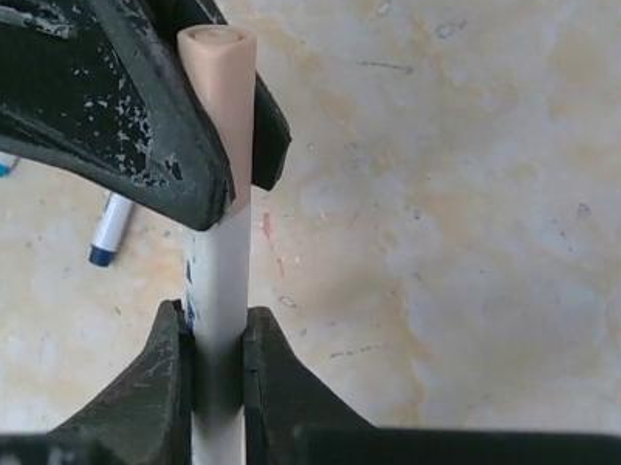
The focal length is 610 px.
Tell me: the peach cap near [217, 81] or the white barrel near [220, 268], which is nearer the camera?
the peach cap
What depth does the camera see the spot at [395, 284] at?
about 0.23 meters
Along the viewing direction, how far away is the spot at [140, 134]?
about 0.09 meters
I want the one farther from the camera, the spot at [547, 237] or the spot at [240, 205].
the spot at [547, 237]
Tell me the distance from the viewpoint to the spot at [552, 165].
about 0.22 meters
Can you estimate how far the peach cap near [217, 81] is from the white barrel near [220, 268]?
about 0.04 meters
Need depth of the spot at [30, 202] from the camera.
about 0.25 meters
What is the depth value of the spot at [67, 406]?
about 0.25 meters
